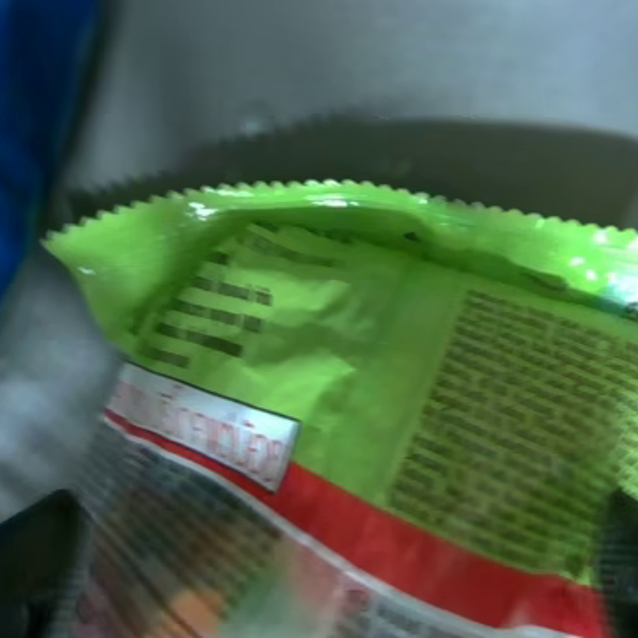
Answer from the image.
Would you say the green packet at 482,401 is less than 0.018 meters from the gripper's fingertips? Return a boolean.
false

